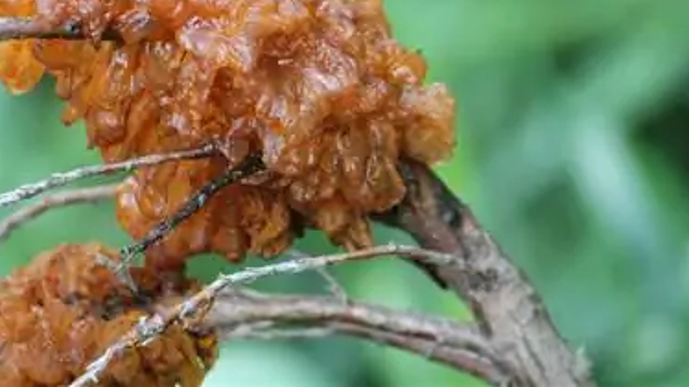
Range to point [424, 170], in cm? 33.2 cm or so.
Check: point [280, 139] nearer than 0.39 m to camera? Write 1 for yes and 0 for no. 1
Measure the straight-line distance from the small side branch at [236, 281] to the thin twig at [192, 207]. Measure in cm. Close to 1.5 cm.
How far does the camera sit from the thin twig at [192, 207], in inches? The depth is 12.2 in.
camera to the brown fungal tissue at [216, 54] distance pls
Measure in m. Somewhere near 0.304 m.
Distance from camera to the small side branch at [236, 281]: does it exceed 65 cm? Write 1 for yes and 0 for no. 0
